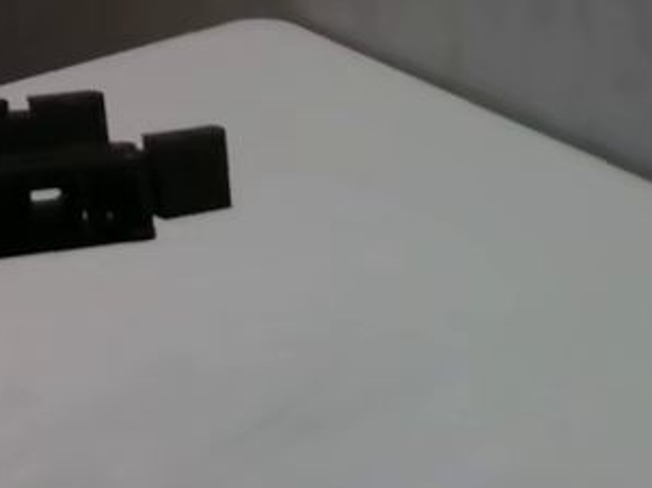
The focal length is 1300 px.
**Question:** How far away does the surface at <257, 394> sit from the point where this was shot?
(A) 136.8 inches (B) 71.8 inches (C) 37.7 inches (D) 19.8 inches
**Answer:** (D)

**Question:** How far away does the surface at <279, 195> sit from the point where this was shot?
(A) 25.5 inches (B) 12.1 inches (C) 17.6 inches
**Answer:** (A)

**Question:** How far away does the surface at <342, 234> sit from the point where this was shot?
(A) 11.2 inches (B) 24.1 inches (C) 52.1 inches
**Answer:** (B)

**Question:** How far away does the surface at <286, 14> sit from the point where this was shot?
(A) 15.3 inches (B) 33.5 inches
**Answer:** (B)

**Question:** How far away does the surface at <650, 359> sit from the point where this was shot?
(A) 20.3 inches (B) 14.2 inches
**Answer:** (A)

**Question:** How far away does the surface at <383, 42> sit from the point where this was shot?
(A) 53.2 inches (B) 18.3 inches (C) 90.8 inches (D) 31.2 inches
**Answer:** (D)

